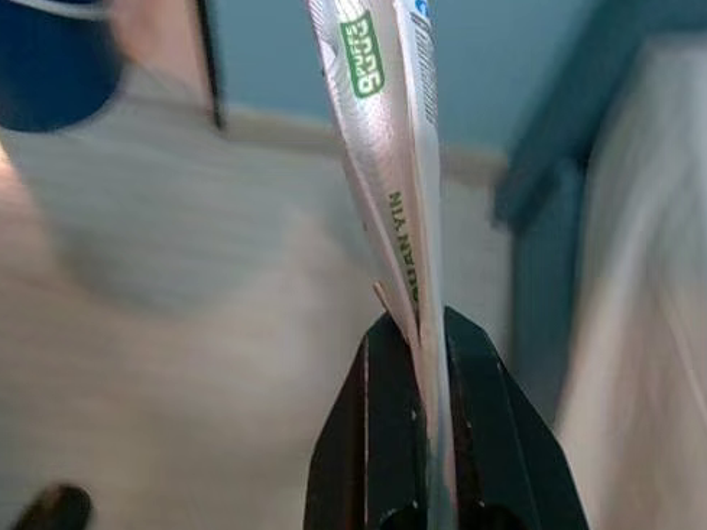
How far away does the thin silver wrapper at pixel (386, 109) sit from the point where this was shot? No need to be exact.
10 centimetres.
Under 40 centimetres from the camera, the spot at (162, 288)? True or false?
False.
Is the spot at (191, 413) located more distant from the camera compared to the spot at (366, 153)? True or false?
True.
